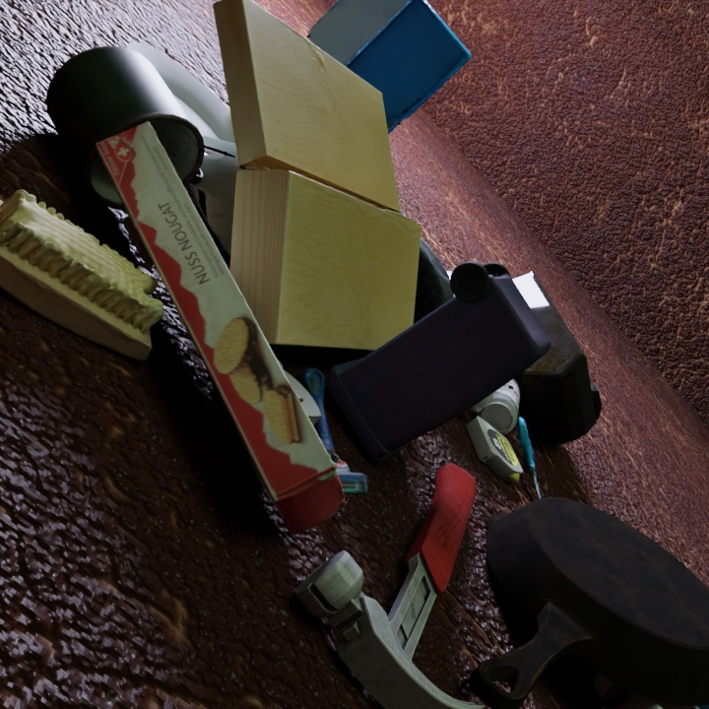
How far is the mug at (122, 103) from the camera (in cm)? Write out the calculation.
Edges: (100, 47), (186, 183)
True span ≈ 11.5 cm
Apparent span = √((186 - 100)² + (183 - 47)²) = 161 px
Focal length ≈ 900 px
Depth = focal length × true span / apparent span = 900 × 11.5 / 161 = 64.3 cm
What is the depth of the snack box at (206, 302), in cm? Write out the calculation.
Edges: (123, 131), (323, 521)
True span ≈ 26.9 cm
Apparent span = √((323 - 123)² + (521 - 131)²) = 438 px
Depth = focal length × true span / apparent span = 900 × 26.9 / 438 = 55.3 cm
